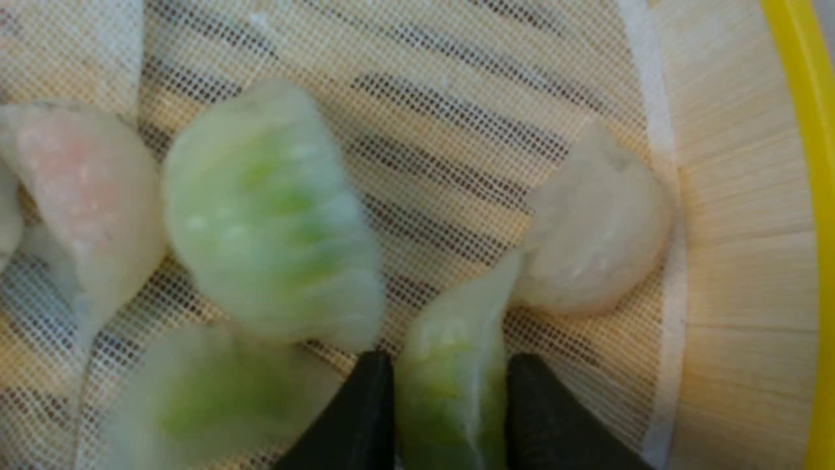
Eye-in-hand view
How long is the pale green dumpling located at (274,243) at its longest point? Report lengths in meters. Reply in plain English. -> The true length of the pale green dumpling located at (274,243), not its pixel size, is 0.045 meters.
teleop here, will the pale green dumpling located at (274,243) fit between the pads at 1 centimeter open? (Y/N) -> N
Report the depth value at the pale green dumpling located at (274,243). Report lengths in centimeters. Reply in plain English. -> From the viewpoint of this photo, the pale green dumpling located at (274,243) is 9.9 centimeters away.
